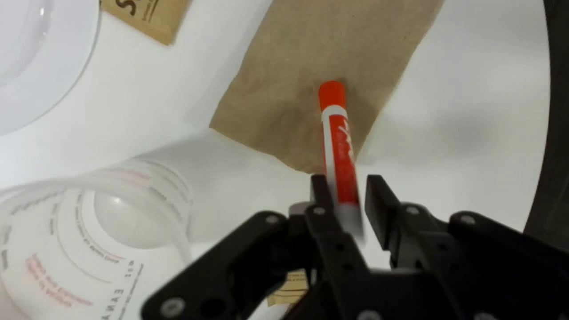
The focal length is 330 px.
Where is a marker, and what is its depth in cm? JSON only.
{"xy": [342, 151], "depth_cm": 17.7}
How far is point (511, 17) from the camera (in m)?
0.25
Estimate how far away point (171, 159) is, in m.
0.22
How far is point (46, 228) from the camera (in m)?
0.18
